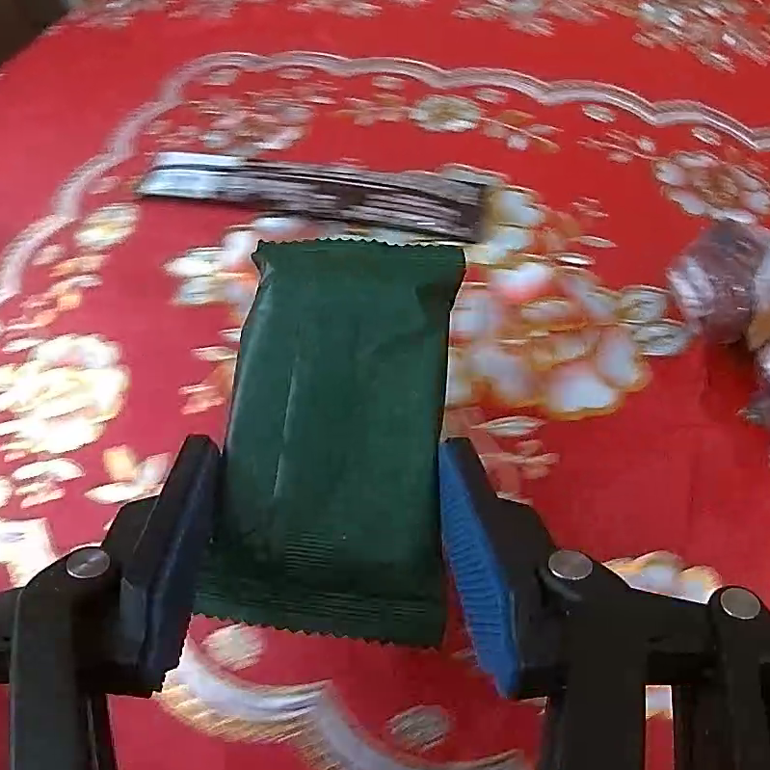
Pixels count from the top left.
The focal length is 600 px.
- Can you see the dark green packet?
= yep
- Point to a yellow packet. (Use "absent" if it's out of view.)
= absent
